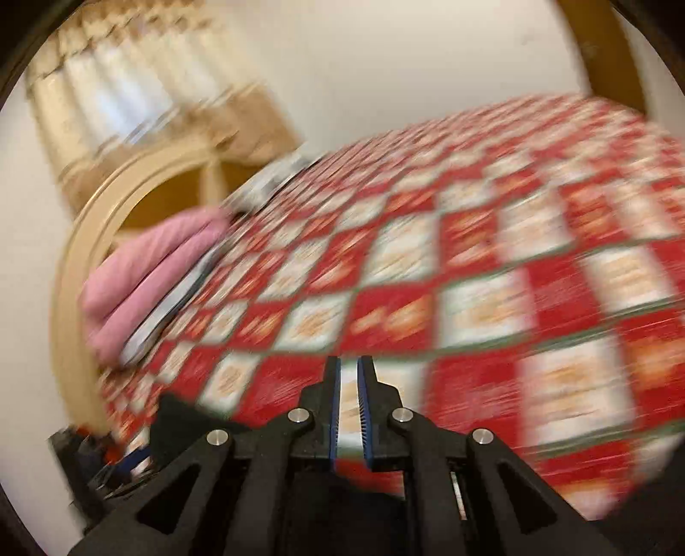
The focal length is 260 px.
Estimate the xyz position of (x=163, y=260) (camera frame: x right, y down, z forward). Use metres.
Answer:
(-0.482, -0.089, 0.571)

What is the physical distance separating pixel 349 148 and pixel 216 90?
932 millimetres

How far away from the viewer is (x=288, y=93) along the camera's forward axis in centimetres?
152.7

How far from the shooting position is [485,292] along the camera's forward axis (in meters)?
0.228

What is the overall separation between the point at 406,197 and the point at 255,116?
1.391 meters

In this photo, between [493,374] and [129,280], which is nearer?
[493,374]

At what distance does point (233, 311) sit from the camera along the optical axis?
0.419 meters

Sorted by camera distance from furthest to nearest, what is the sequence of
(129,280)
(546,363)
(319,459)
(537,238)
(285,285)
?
(129,280) > (285,285) > (537,238) > (546,363) > (319,459)

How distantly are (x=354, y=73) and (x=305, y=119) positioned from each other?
0.531 m

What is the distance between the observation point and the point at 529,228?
0.830ft

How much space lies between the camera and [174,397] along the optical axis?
284 millimetres

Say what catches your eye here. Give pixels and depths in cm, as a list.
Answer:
- bed cover [471,278]: 25.0 cm

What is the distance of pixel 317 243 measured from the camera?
463mm

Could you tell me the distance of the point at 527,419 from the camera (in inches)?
5.20

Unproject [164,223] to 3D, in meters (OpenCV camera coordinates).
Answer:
(-0.517, -0.201, 0.601)

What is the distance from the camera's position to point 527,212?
0.273 m

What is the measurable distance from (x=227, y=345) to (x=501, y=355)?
346mm

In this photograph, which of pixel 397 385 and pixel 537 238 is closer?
pixel 397 385
